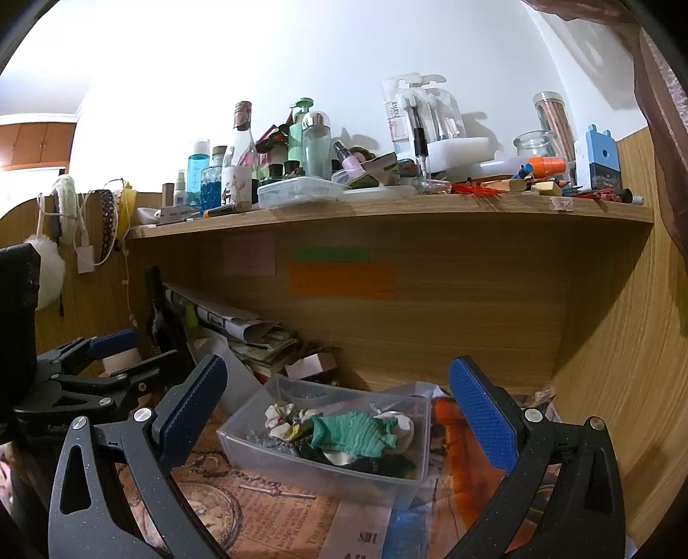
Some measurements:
Give me the range from the camera to the spot at (286, 274). [millimetres] A rough figure will do. 513 millimeters.
Can you tell me which is farther away, the spot at (343, 104) or the spot at (348, 474)? The spot at (343, 104).
ok so the spot at (486, 405) and the spot at (536, 249), which one is further away from the camera in this shot The spot at (536, 249).
Estimate how far from the lens the spot at (413, 293) is. [millimetres] A rough figure will do. 429 millimeters.
Is the spot at (125, 203) less than 710 millimeters from the camera? Yes.
